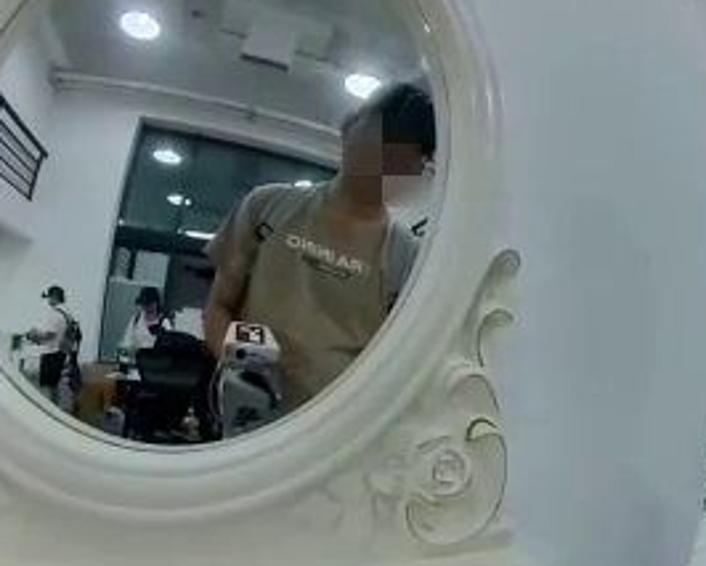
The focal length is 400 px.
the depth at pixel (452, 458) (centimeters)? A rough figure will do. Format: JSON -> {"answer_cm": 33}
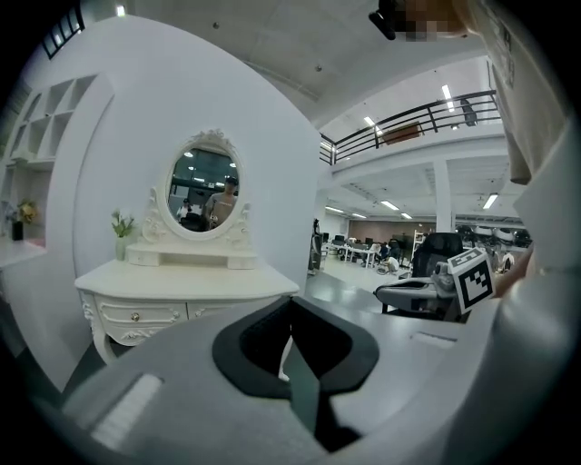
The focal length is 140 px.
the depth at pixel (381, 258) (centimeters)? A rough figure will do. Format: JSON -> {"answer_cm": 540}
